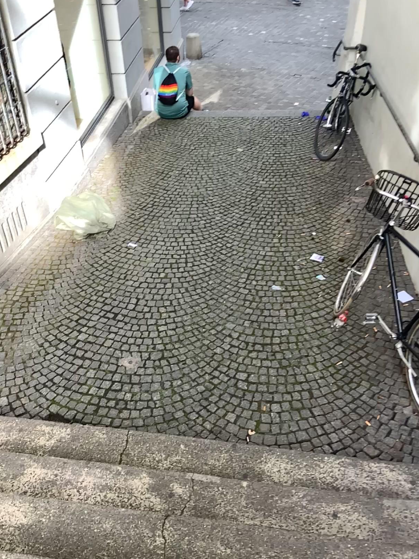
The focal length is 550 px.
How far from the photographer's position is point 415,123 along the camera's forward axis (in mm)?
4052

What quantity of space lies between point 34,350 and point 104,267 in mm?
1061

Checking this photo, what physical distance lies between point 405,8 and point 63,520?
175 inches

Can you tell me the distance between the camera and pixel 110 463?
2.73m

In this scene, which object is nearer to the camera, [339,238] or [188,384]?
[188,384]

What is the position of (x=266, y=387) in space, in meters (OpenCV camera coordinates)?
(0.36, 0.67, 3.49)

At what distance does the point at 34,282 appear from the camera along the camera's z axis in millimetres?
4359

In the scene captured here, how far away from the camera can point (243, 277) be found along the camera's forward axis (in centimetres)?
446

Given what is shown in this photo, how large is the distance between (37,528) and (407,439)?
6.57 ft

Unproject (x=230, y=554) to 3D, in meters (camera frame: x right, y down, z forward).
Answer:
(0.08, 1.04, 2.12)

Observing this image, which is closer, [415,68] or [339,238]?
[415,68]

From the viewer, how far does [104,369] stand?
3.61 metres

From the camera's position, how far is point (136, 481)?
2566 mm

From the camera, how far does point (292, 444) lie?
3045mm

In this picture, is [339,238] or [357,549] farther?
[339,238]

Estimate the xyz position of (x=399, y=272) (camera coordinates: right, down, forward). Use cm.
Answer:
(143, -5, 421)

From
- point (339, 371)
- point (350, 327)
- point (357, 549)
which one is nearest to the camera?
point (357, 549)

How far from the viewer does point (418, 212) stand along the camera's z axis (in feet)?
13.5

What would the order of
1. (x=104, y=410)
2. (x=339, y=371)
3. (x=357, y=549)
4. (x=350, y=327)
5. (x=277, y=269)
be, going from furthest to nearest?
1. (x=277, y=269)
2. (x=350, y=327)
3. (x=339, y=371)
4. (x=104, y=410)
5. (x=357, y=549)

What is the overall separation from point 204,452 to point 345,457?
0.73 meters

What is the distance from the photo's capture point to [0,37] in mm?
3961

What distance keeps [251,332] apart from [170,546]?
1.94 metres

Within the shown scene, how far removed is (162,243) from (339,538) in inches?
122
